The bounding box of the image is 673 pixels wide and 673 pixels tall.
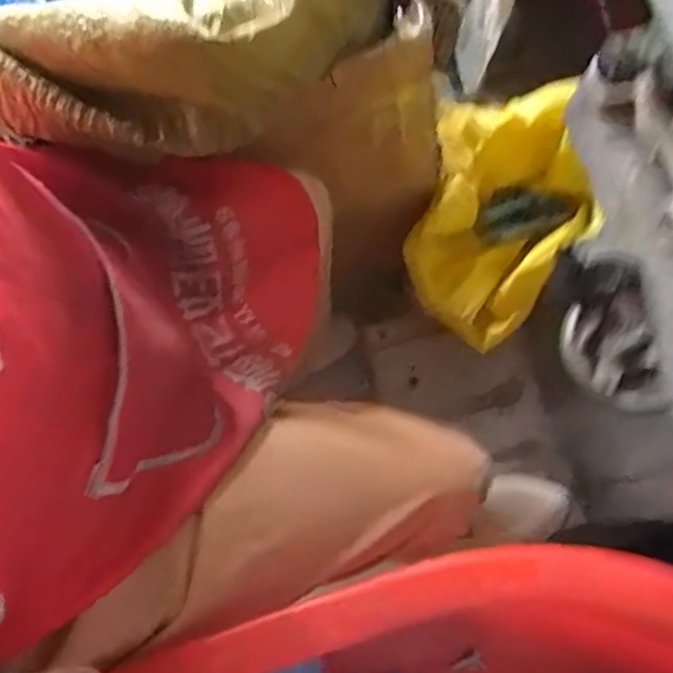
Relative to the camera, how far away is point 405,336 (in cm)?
103.3

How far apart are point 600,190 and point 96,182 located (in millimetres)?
390

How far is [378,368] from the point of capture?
104.6 cm

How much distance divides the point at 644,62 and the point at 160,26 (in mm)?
273

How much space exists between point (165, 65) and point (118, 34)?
3.3 cm

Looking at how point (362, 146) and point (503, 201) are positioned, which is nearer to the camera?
point (362, 146)

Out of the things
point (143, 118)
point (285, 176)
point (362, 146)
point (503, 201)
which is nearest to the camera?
point (143, 118)

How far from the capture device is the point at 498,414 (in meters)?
1.04

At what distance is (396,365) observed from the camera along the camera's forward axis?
3.408ft

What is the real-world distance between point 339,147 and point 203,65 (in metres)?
0.40

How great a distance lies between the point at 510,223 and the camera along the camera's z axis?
0.98 meters

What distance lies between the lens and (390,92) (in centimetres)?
73.3

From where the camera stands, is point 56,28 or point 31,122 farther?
point 31,122

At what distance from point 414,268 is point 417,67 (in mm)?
262

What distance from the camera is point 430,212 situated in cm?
85.5

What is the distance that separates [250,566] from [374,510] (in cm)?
10.0

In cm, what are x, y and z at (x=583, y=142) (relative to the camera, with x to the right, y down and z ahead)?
(12.7, -10.0, 34.5)

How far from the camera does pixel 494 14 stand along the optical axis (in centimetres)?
111.5

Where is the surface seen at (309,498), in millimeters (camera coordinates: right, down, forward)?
(-20, 119, 487)

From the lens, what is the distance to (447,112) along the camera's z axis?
0.86 meters

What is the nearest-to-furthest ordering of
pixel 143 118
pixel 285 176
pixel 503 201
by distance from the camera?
1. pixel 143 118
2. pixel 285 176
3. pixel 503 201

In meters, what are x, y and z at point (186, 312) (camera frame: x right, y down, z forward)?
(-0.134, -0.021, 0.580)

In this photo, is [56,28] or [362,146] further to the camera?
[362,146]
